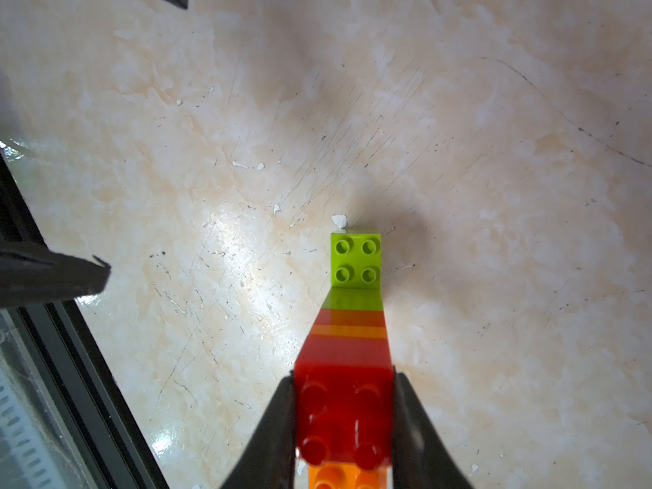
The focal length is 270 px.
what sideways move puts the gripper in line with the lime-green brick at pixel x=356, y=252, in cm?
Close to 0.9 centimetres to the right.
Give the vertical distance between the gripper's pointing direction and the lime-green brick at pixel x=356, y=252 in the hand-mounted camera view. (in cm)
You need 0.3 centimetres up.
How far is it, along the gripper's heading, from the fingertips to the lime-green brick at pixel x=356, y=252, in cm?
Roughly 8.6 centimetres.
